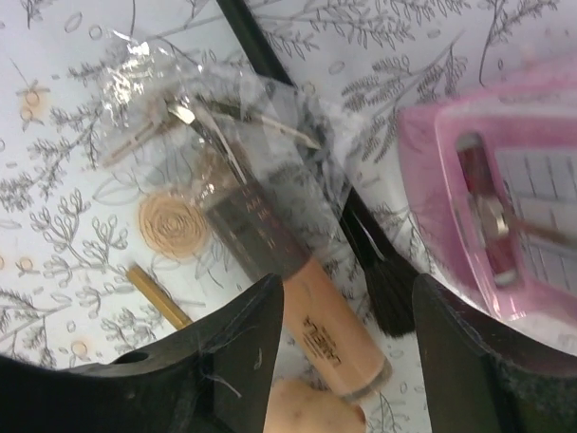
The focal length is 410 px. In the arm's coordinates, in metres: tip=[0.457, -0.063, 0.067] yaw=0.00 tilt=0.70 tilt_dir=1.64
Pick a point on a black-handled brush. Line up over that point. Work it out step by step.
Black-handled brush: pixel (391, 274)
Where the gripper would land: (354, 250)
Offset right in the image ≈ 0.018 m
Offset up in the image ≈ -0.011 m
Image right, in the arm's axes = (cos(yaw), sin(yaw)) = (cos(0.00), sin(0.00)) = (1.000, 0.000)
Image up, in the arm's axes = (-sin(yaw), cos(yaw)) = (0.000, 1.000)
Move = offset right * image right + offset up * image up = 0.018 * (1.000, 0.000) + (-0.011) * (0.000, 1.000) = (0.018, -0.011) m
Target = tip + move = (0.457, -0.063) + (0.018, -0.011) = (0.475, -0.074) m
Length of the move = sqrt(0.018^2 + (-0.011)^2) = 0.021 m
Lined up before moving (within 0.02 m)? 0.021 >= 0.02, so no
